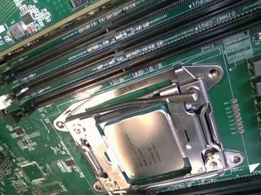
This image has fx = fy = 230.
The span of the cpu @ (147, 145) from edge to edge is 1.5 inches.
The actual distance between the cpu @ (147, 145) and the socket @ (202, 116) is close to 1.4 inches.
